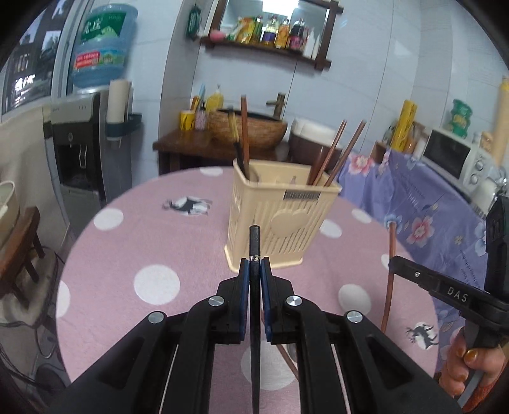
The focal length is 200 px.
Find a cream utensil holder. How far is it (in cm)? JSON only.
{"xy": [289, 210], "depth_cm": 24.4}
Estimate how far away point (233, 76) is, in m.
0.94
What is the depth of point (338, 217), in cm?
49.8
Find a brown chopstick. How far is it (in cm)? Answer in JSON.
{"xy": [326, 164], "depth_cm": 28.4}
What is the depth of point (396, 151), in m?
0.91
